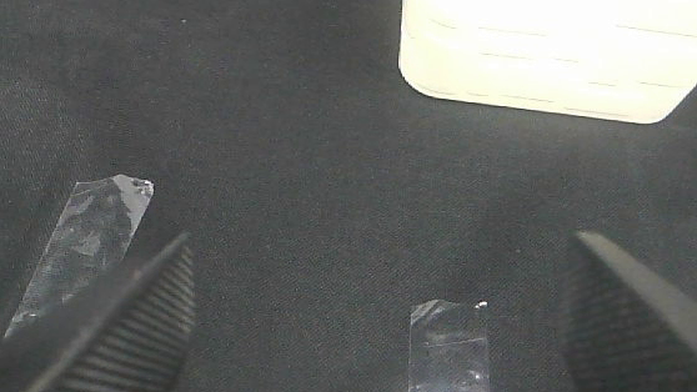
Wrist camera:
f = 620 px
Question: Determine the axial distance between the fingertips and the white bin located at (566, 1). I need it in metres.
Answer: ~0.272 m.

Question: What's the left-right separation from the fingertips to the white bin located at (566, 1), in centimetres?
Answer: Right 11.8 cm.

